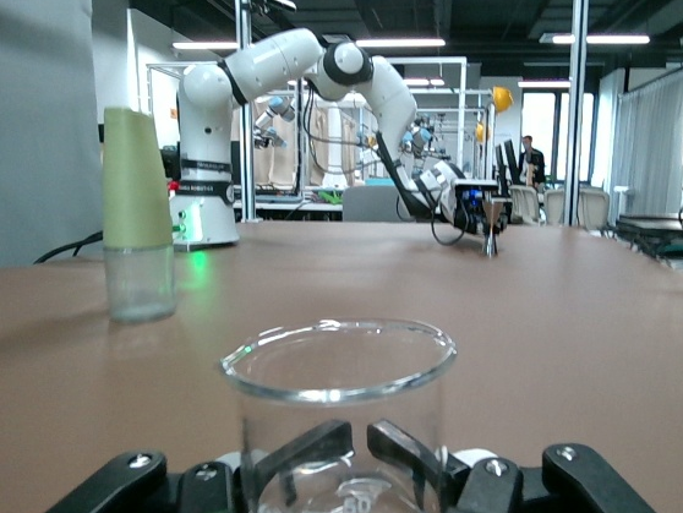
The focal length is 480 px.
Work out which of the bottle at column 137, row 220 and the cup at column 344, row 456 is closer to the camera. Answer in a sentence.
In the depth comparison of the bottle at column 137, row 220 and the cup at column 344, row 456, the closer one is the cup.
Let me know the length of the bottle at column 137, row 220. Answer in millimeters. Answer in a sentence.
Taking its longest dimension, the bottle at column 137, row 220 measures about 231 millimeters.
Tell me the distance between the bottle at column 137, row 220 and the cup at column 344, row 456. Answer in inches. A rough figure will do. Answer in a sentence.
The bottle at column 137, row 220 and the cup at column 344, row 456 are 20 inches apart.
